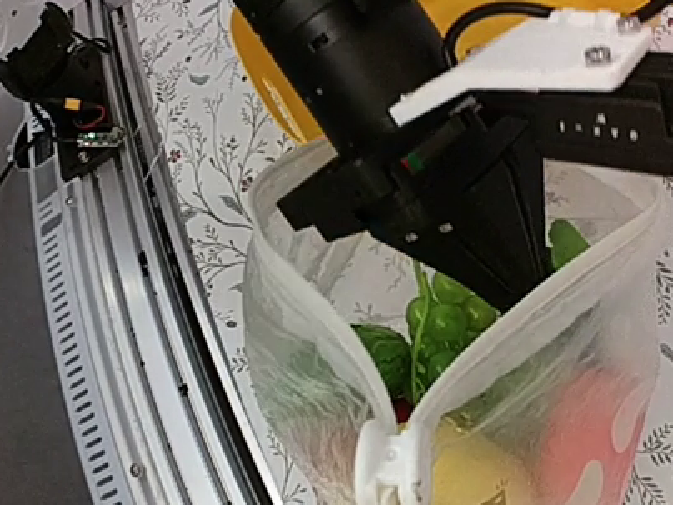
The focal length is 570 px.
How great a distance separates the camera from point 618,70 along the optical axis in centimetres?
12.1

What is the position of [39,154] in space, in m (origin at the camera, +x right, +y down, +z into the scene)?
(-0.338, -0.105, 0.578)

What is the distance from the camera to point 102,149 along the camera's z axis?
1.752ft

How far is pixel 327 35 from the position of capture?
0.174 meters

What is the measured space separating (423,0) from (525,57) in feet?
1.280

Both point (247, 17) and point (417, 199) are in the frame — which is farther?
point (247, 17)

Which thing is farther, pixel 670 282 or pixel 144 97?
pixel 144 97

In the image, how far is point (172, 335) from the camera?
439mm

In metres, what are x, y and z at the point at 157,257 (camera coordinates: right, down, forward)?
(-0.154, 0.005, 0.473)

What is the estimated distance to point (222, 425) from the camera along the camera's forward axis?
1.307 feet

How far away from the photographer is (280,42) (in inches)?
7.17

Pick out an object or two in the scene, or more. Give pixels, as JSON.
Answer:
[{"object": "zip-top bag", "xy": [274, 312]}]

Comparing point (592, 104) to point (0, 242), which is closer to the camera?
point (592, 104)

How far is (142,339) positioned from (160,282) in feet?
0.164

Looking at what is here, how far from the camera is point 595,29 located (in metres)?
0.140

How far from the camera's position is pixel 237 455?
1.267ft

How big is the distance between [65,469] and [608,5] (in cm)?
60.4

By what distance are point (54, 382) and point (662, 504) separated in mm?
480
